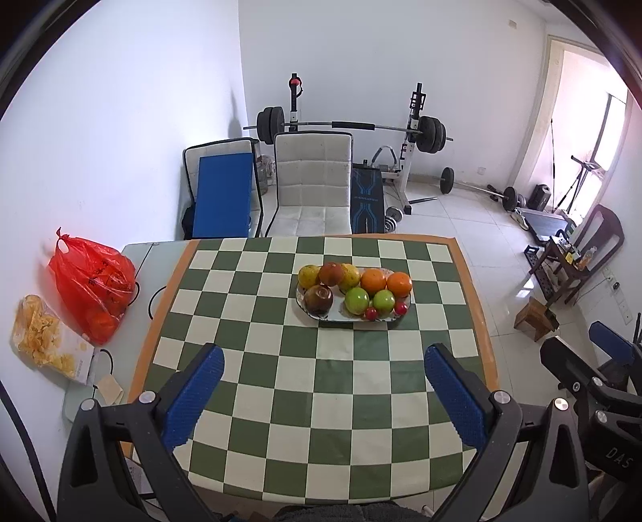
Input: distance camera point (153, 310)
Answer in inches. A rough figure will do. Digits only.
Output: 22
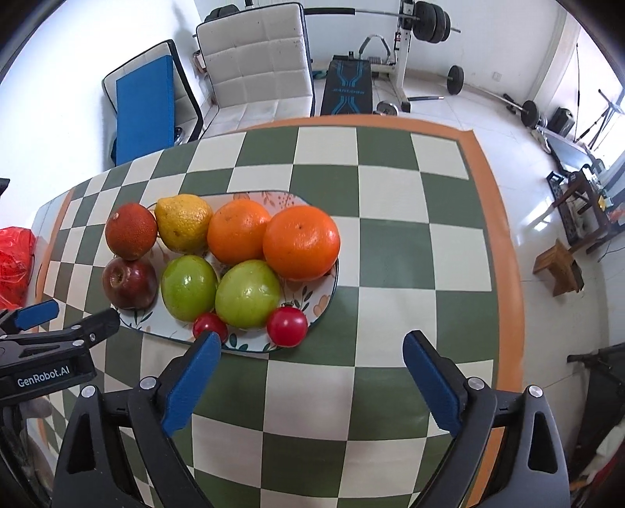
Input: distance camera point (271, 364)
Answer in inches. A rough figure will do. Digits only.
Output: 8
